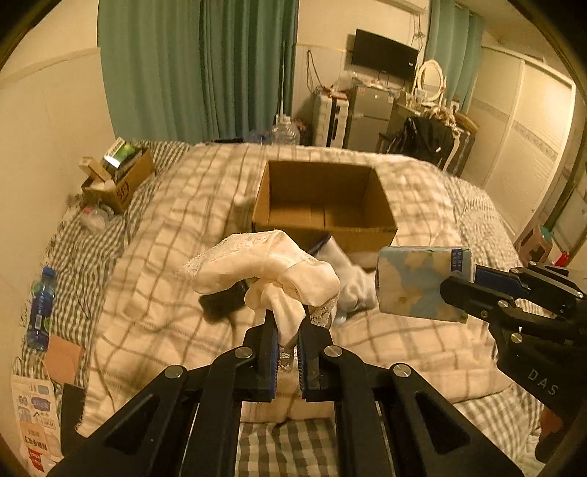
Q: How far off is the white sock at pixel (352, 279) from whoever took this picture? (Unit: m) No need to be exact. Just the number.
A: 0.28
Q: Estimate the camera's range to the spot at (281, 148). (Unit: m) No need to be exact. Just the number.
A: 0.66
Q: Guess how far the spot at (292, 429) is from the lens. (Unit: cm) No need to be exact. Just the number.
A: 18
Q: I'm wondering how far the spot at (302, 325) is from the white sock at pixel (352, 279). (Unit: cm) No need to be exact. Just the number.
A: 20
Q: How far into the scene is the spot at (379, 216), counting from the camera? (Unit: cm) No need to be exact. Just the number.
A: 38
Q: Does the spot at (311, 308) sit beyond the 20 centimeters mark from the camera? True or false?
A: false
